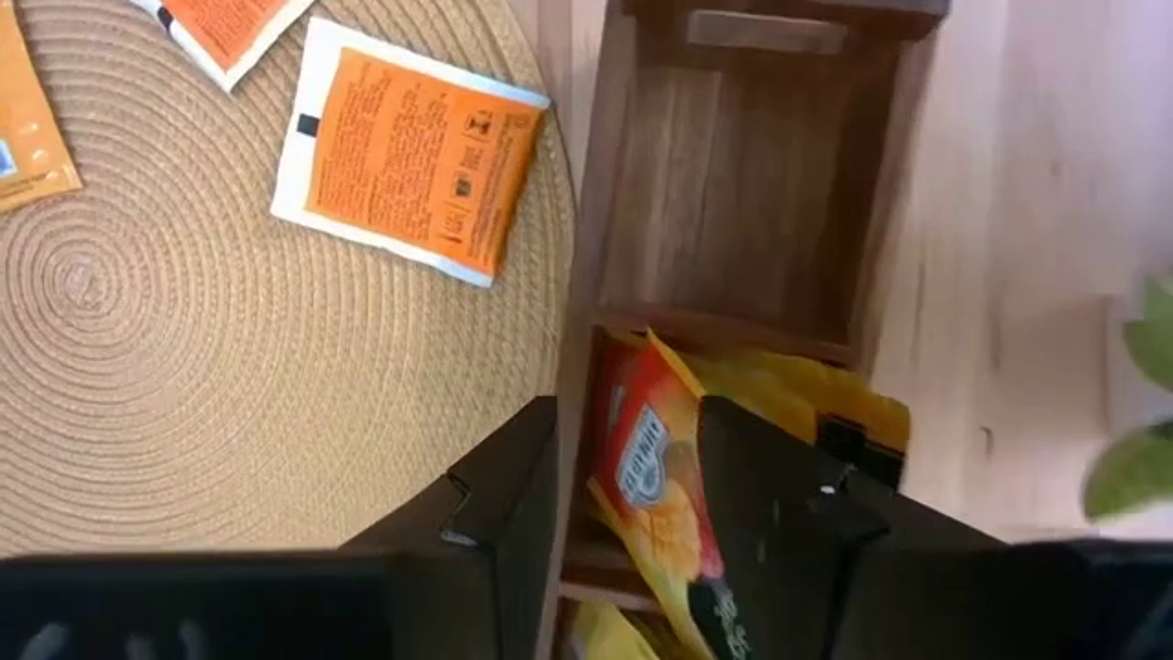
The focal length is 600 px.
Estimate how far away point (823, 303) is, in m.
0.186
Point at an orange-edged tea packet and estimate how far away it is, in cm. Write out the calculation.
Pixel: (413, 131)
Opposite edges: (292, 115), (519, 192)
Span in the image = sqrt((519 - 292)**2 + (192 - 115)**2) = 240 px
Physical span ~ 8.2 cm
Distance = focal length * physical span / span in the image = 600 * 8.2 / 240 = 20.5 cm
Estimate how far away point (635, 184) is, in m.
0.189
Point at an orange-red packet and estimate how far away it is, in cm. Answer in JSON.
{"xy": [226, 30], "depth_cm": 19.6}
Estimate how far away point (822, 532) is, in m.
0.065
